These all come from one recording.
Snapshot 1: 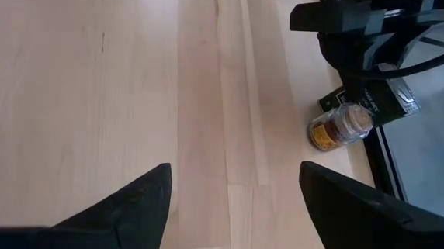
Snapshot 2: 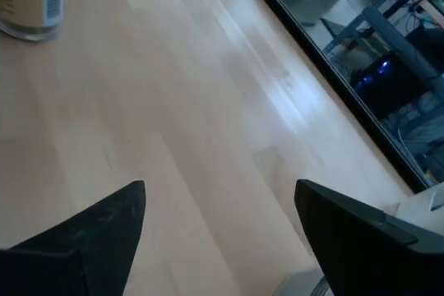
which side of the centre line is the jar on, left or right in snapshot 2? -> left
